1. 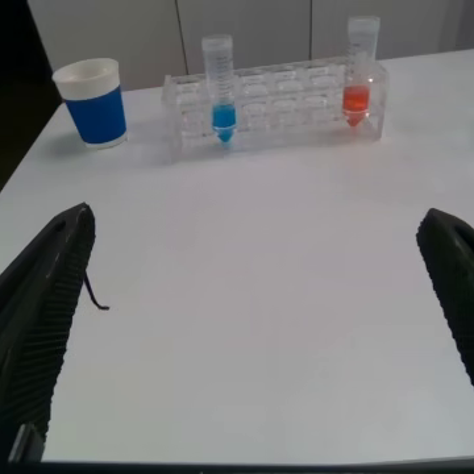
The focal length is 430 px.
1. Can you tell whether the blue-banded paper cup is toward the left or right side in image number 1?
left
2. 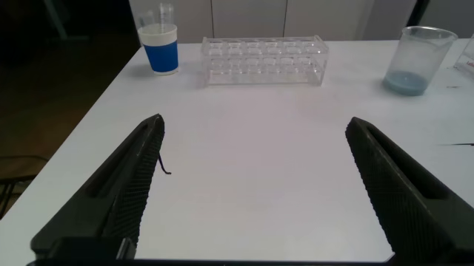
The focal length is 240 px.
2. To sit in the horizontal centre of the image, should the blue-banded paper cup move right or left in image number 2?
right
